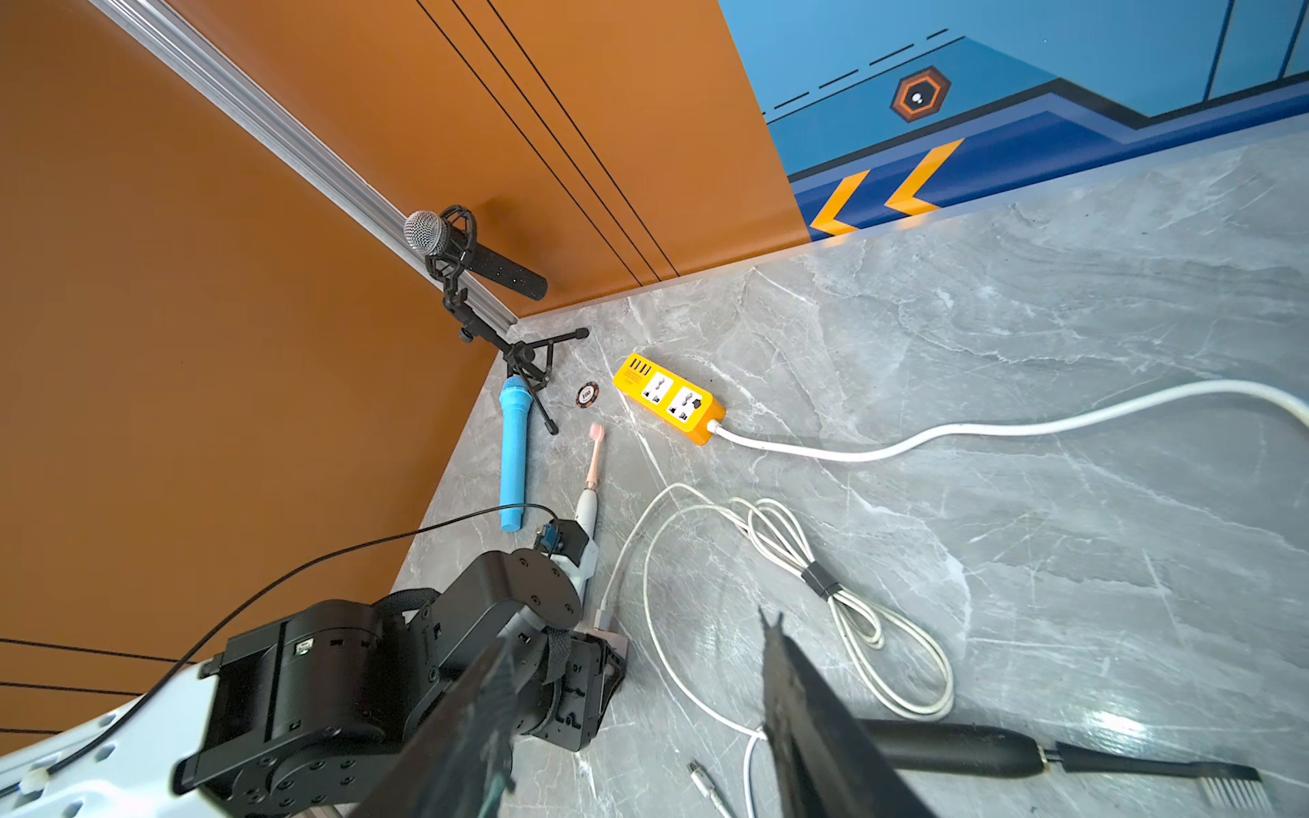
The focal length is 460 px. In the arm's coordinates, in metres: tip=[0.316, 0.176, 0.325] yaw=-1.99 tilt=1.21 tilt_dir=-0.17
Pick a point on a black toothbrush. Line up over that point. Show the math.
Black toothbrush: pixel (934, 748)
Going straight down, the gripper lands at: (903, 748)
Offset right in the image: about 0.017 m
Offset up in the image: about 0.000 m
Image right, in the arm's axes = (cos(yaw), sin(yaw)) = (cos(-1.99), sin(-1.99)) = (-0.407, -0.913)
Image up, in the arm's axes = (-sin(yaw), cos(yaw)) = (0.913, -0.407)
Move = offset right * image right + offset up * image up = 0.017 * (-0.407, -0.913) + 0.000 * (0.913, -0.407) = (-0.007, -0.016) m
Goal = tip + move = (0.316, 0.176) + (-0.007, -0.016) = (0.309, 0.160) m
Length of the move = sqrt((-0.007)^2 + (-0.016)^2) = 0.017 m
Already lined up (within 0.02 m)? 0.017 < 0.02, so yes
